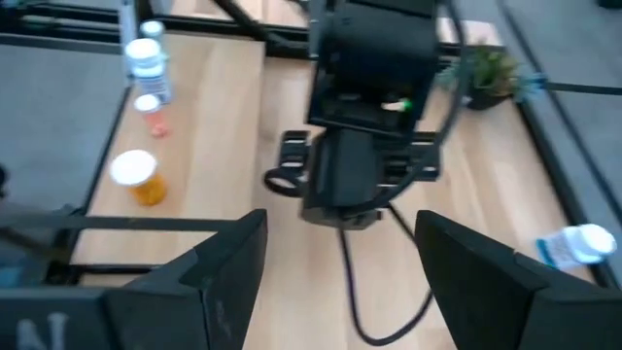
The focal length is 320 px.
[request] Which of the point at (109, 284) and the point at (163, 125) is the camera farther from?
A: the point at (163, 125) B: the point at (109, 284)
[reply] A
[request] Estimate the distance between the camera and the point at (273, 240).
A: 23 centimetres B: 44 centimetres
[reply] B
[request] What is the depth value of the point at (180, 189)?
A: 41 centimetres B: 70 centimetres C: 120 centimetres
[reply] A
